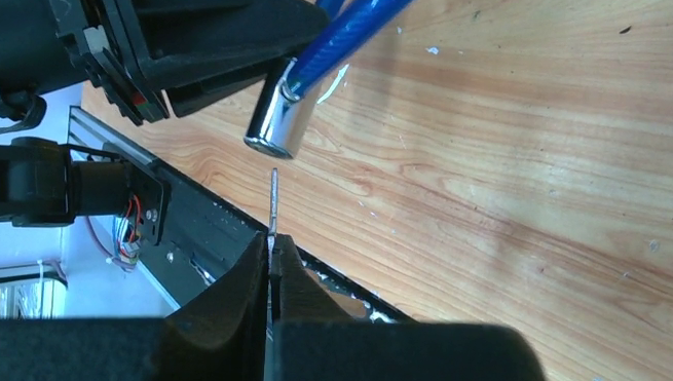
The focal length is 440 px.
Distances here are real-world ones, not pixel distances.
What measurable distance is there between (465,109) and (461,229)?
5.8 centimetres

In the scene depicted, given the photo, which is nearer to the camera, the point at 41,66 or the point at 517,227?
the point at 41,66

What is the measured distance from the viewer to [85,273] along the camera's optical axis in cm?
64.8

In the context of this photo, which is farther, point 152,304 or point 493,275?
point 152,304

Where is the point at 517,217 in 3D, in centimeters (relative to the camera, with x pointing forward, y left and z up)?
(20.3, -7.9, -1.2)

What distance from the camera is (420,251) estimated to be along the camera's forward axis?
0.777 feet

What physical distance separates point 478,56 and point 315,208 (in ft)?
0.442

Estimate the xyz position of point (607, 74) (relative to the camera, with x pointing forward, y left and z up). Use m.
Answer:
(0.179, -0.103, 0.045)

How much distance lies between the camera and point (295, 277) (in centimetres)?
10.2

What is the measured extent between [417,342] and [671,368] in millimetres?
182

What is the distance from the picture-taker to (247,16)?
179 mm

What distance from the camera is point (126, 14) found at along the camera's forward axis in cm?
15.3

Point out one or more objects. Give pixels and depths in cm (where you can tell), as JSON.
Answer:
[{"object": "chrome lock barrel", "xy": [281, 120], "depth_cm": 18.6}, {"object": "key", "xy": [272, 203]}]

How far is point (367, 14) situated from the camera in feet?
0.407

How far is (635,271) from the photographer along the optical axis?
0.174 metres

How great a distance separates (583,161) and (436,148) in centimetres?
6.6

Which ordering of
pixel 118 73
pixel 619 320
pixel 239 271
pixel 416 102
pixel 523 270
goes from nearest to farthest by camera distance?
pixel 239 271
pixel 118 73
pixel 619 320
pixel 523 270
pixel 416 102

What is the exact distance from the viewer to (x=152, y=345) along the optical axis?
3.2cm
